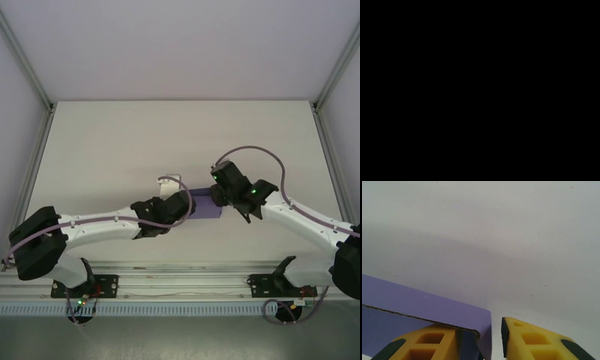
1. the spot at <431, 274> further than 10 cm from cam
Format: JSON
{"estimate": true}
2. Quick one: depth of the spot at <383, 199>, in cm? No need to be exact. Format: JSON
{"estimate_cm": 24}
3. depth from camera for the spot at <516, 315>
Give it in cm. No need to be exact. Format: JSON
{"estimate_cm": 21}
4. Checking: how far is the spot at <383, 199> from the spot at <431, 274>, in cm? No need to be exact. Format: JSON
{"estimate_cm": 15}
5. How far away does the spot at <555, 277> sit from the point where this was shot, in cm? No need to be exact. Format: JSON
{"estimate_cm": 22}
